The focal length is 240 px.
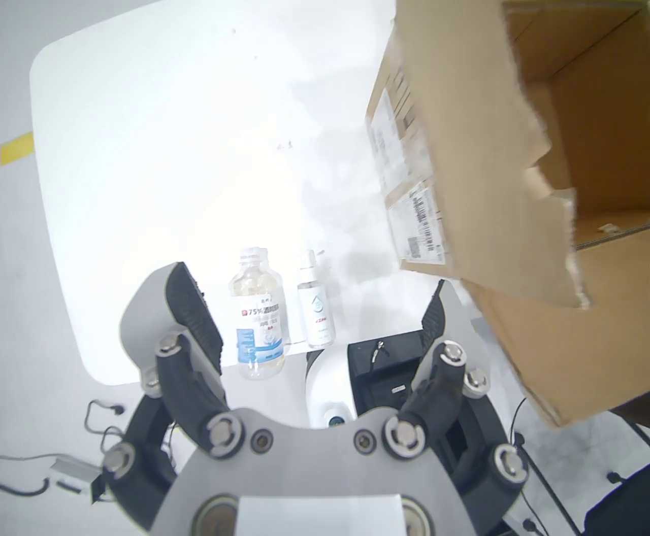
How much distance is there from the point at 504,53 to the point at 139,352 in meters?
0.185

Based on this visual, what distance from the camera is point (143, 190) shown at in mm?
365

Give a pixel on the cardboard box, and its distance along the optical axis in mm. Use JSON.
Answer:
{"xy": [508, 203], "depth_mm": 120}

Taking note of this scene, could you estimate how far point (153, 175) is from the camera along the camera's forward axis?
364 mm

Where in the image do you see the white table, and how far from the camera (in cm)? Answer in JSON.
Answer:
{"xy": [177, 153], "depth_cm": 36.1}

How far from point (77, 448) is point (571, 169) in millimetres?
1935

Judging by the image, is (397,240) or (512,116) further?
(397,240)

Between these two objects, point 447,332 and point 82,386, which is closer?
point 447,332

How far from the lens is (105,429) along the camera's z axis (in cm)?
101.1

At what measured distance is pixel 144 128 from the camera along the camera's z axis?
0.358 m

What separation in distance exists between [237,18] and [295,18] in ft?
0.290

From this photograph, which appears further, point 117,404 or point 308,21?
point 117,404

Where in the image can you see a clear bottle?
[259,315]

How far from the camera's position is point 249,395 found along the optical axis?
1.011 metres

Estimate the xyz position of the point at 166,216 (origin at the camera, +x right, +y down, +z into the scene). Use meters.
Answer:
(-0.232, -0.083, 0.369)

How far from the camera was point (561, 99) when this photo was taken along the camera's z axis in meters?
0.322

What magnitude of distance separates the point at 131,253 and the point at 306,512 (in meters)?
0.444

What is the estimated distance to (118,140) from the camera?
0.359 meters

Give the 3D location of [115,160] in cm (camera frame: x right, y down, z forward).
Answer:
(-31.6, -17.2, 36.2)

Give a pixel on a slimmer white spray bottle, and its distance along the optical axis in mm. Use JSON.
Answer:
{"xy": [316, 309], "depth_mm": 338}

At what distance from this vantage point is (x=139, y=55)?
1.140 ft

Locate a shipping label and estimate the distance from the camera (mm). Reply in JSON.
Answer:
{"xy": [413, 224], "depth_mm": 271}
